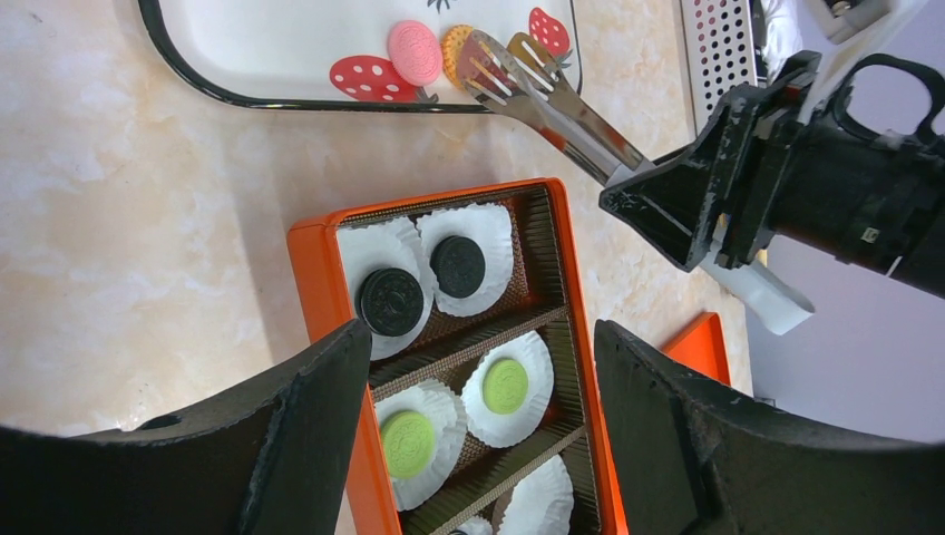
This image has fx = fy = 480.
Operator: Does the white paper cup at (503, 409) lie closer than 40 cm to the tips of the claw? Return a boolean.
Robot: True
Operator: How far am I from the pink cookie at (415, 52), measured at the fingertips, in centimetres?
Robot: It measures 26.9 cm.
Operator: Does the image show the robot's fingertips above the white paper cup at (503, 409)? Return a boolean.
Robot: True.
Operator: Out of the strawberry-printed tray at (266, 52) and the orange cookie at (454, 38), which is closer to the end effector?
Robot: Pretty sure it's the strawberry-printed tray.
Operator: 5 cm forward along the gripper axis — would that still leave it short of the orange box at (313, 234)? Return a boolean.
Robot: True
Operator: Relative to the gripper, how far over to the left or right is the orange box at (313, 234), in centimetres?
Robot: That's 9.2 cm left.
